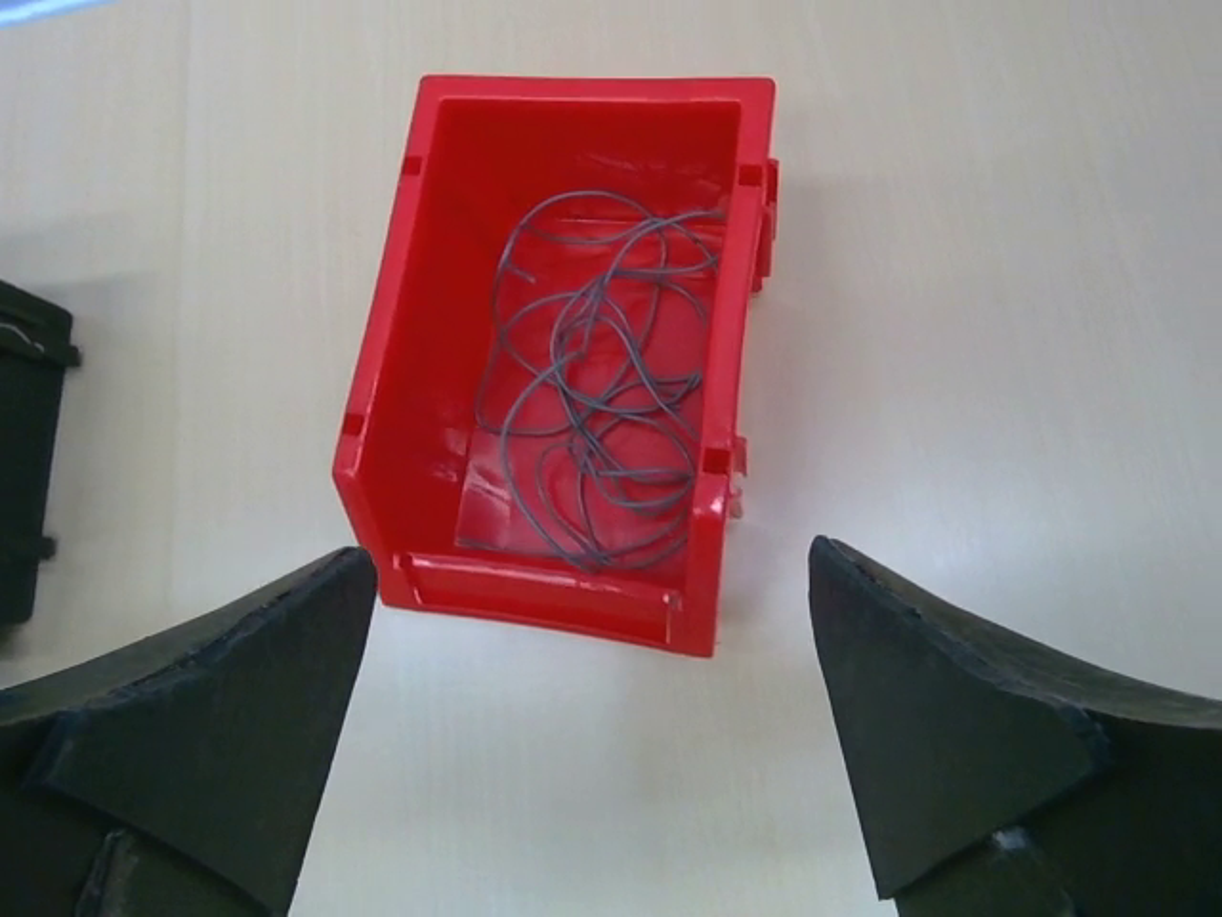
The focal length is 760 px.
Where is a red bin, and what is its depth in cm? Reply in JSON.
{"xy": [499, 144], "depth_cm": 26.1}
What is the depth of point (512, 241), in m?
0.286
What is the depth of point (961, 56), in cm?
30.3
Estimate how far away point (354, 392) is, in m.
0.234
